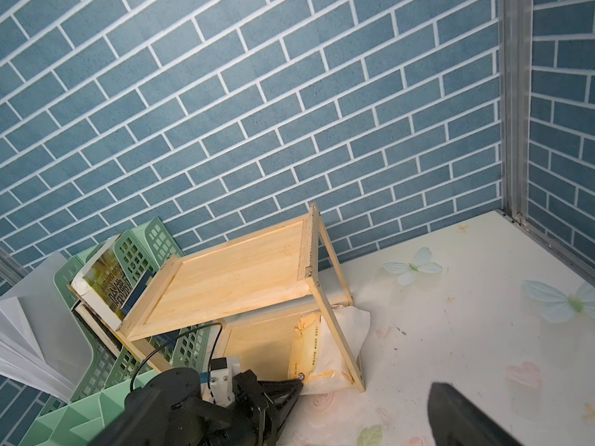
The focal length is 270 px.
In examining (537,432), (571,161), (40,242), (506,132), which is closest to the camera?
(537,432)

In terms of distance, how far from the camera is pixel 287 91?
54.5 cm

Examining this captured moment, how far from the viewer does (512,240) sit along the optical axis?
54.9 cm

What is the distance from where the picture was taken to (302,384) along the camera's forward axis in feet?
1.252

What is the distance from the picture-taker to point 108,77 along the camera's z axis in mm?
527

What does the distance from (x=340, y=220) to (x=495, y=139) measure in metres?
0.354

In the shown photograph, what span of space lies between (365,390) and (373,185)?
0.391 metres

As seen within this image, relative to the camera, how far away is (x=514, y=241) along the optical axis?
548 millimetres

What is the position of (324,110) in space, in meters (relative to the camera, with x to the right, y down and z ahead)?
(0.053, -0.206, 0.561)

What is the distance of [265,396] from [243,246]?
21.9cm

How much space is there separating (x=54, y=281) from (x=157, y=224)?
0.250 meters

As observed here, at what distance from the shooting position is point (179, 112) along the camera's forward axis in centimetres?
55.9

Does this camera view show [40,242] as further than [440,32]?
Yes

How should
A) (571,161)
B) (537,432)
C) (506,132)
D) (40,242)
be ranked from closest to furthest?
(537,432)
(571,161)
(506,132)
(40,242)

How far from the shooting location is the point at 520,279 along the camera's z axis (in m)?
0.480

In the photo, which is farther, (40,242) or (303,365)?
(40,242)

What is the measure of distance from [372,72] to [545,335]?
1.584 ft

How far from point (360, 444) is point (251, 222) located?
46.5 centimetres

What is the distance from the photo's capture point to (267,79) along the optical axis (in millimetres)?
535

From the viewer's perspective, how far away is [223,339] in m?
0.597

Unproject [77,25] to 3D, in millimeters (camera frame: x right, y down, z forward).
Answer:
(-385, -320, 490)

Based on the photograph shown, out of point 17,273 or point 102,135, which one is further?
point 17,273

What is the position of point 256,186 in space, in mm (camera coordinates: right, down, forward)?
(-94, -75, 633)
